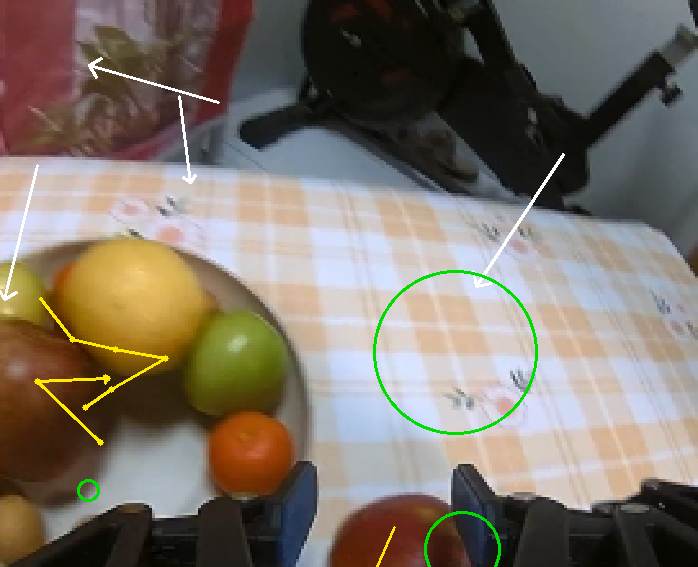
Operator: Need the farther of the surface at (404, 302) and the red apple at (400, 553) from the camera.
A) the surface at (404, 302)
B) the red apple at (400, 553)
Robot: A
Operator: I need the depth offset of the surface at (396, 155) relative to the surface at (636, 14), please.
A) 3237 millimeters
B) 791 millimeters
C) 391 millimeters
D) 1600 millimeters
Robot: C
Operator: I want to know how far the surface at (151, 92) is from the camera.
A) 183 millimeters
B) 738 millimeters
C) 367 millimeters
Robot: B
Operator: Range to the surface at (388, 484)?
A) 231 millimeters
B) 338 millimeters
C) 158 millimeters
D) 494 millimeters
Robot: A
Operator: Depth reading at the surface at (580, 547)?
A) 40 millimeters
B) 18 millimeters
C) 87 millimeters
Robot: C
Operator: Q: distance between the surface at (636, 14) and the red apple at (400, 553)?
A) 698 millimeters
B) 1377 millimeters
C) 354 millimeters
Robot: B
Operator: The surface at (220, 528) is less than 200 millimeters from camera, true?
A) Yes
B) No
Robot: A
